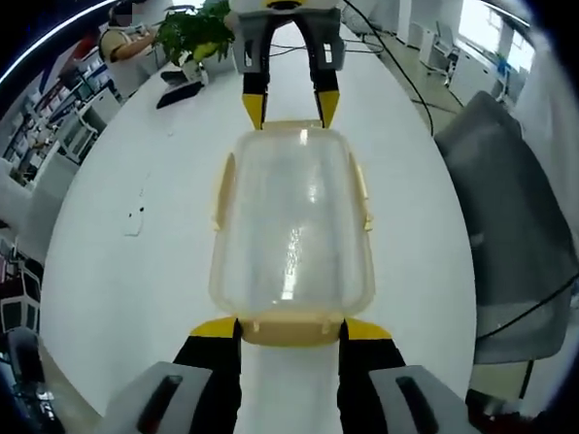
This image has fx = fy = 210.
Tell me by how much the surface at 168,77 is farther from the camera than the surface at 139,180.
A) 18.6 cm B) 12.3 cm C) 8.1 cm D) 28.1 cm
A
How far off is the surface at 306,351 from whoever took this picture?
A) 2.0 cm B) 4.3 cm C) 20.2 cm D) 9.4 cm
C
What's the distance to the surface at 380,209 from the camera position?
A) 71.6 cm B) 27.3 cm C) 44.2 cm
B
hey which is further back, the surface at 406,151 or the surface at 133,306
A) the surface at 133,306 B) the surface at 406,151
B
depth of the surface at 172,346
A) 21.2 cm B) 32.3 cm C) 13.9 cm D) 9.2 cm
A
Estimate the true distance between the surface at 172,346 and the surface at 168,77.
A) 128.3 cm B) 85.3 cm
B
